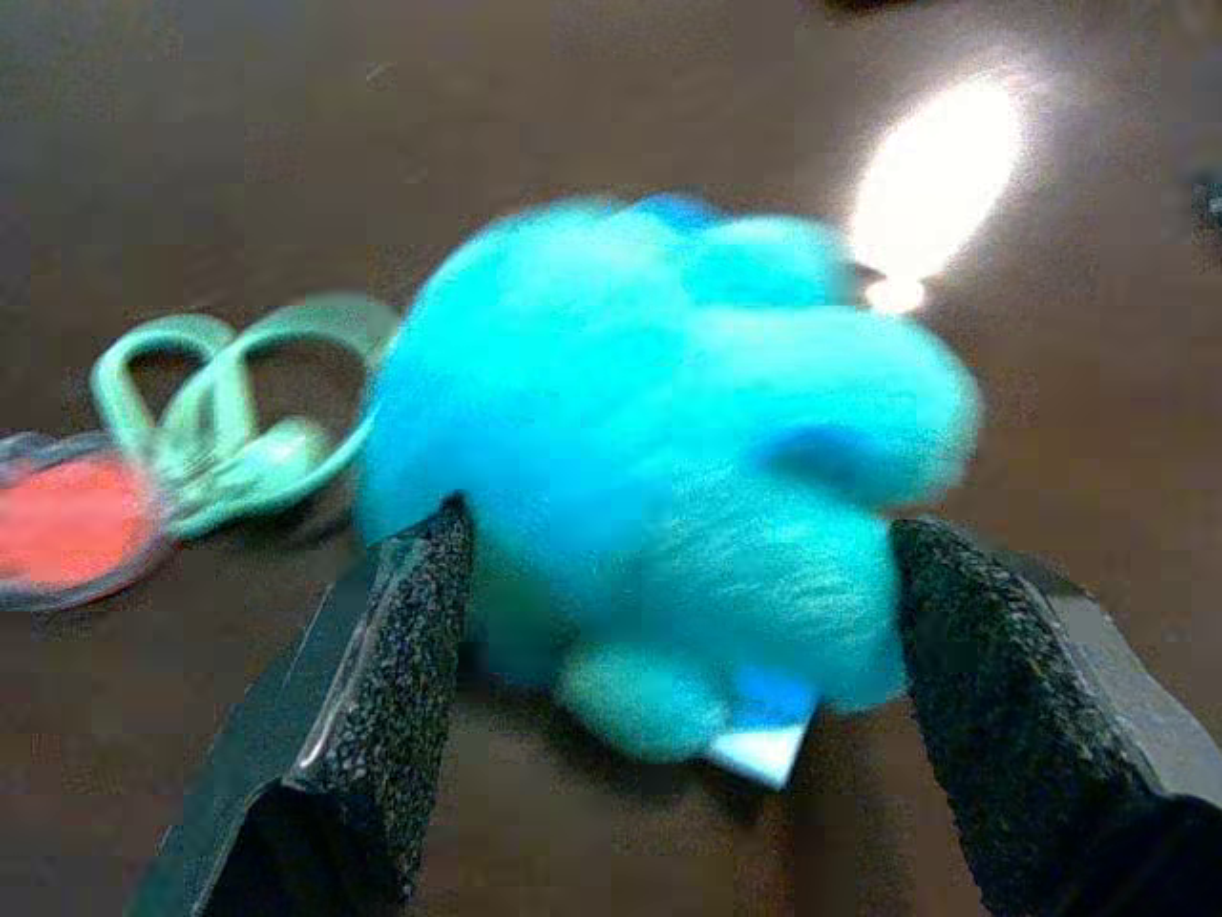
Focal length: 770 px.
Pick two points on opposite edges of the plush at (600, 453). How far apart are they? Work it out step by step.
Physical span ~ 7.7 cm
Endpoints: (370, 388), (888, 536)
Apparent span = sqrt((888 - 370)**2 + (536 - 388)**2) = 539 px
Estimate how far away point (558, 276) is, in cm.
10.4
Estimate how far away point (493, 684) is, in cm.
11.5
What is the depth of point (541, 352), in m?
0.10
